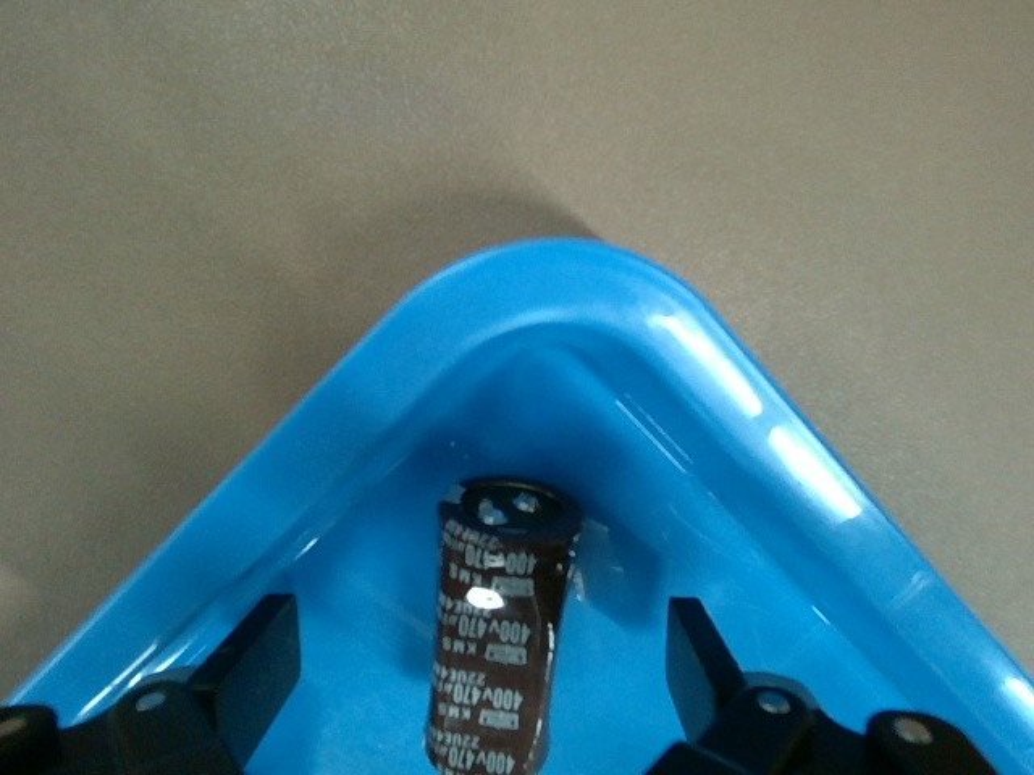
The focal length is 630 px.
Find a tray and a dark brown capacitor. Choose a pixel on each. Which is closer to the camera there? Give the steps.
Tray: at (645, 305), depth ≈ 10.0 cm
Dark brown capacitor: at (498, 638), depth ≈ 12.2 cm
Depths: 10.0 < 12.2
Answer: tray
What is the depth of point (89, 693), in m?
0.12
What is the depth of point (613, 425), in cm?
14.0
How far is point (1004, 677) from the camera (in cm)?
12.5
